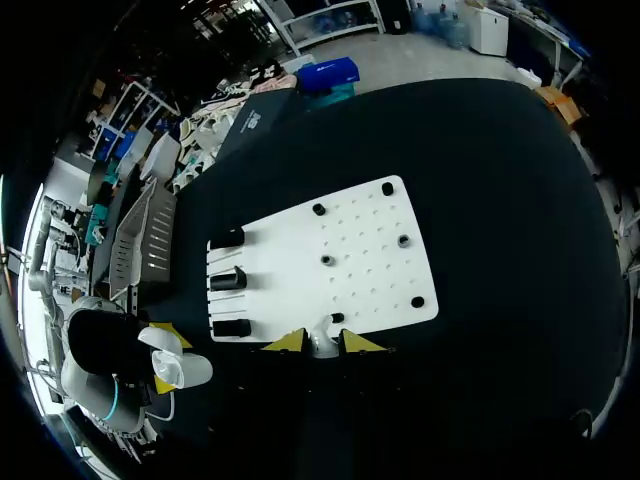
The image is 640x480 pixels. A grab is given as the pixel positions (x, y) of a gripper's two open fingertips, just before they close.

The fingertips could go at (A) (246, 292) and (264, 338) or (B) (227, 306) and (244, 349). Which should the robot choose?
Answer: B

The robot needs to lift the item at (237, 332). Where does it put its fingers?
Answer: [[235, 311], [239, 343]]

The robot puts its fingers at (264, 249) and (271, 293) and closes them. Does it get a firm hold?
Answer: No

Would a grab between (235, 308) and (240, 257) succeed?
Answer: Yes

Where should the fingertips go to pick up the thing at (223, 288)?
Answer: [[230, 269], [234, 296]]

